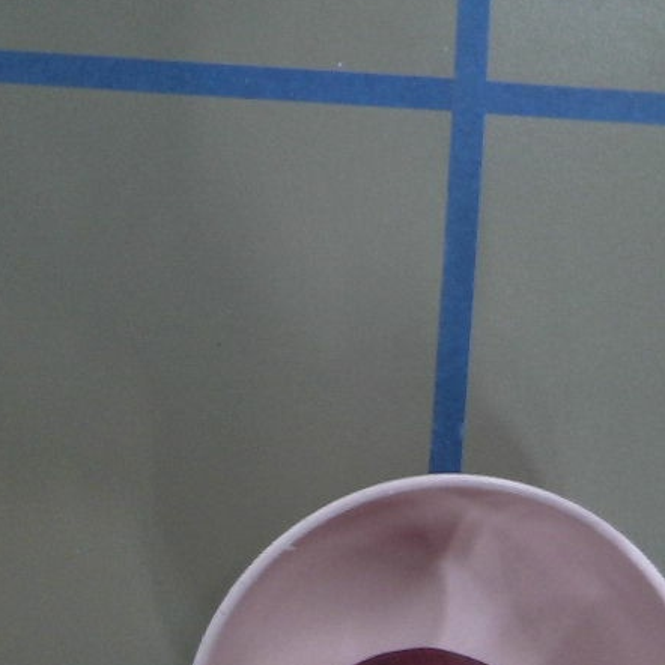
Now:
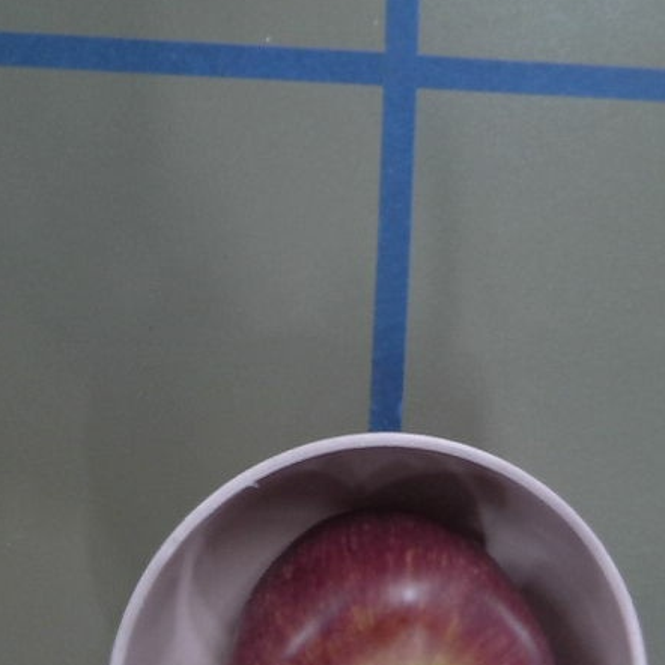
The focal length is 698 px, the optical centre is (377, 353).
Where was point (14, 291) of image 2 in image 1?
out of view
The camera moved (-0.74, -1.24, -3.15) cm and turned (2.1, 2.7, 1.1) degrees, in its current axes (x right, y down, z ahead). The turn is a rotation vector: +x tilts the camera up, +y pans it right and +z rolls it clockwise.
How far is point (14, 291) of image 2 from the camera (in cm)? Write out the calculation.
Match in image 1: out of view, so can't triangulate
Depth by eye ≈ 22.8 cm
